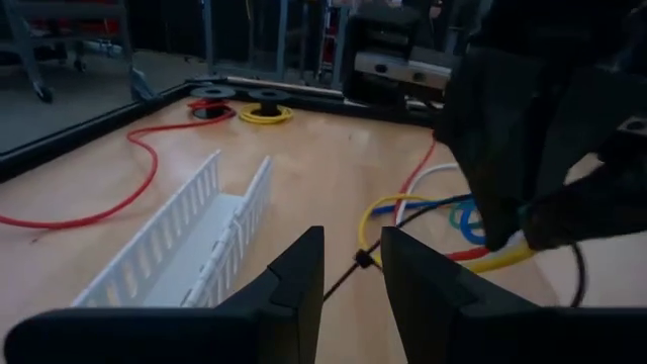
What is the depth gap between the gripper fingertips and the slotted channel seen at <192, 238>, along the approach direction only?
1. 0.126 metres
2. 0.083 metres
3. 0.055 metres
1
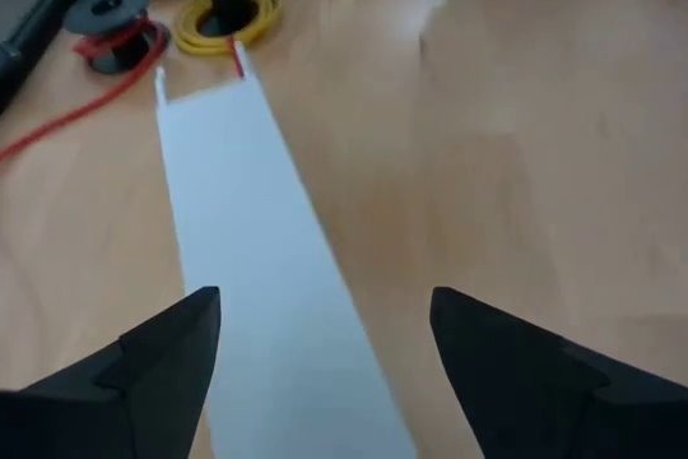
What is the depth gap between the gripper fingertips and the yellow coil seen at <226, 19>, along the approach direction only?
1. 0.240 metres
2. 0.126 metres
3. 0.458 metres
1
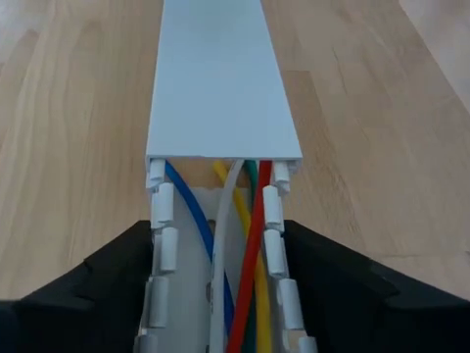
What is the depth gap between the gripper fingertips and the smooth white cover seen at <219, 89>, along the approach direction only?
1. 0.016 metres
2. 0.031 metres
2
